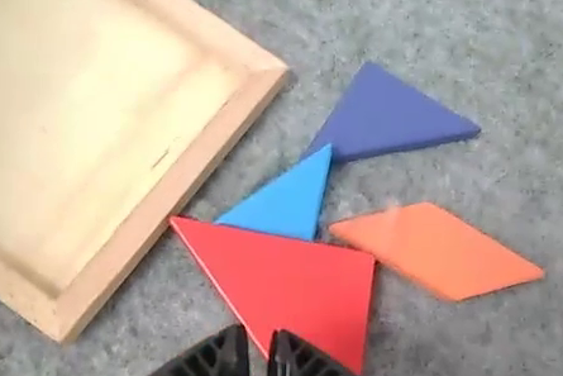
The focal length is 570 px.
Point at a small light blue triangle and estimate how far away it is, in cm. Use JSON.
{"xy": [280, 203], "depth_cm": 18.8}
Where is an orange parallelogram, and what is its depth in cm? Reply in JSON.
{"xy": [435, 250], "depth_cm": 18.9}
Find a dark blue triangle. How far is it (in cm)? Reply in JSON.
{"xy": [394, 120], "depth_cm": 20.3}
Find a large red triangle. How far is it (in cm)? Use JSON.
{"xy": [287, 285], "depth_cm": 18.2}
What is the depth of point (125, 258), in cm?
18.6
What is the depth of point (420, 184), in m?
0.20
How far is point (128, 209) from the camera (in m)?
0.19
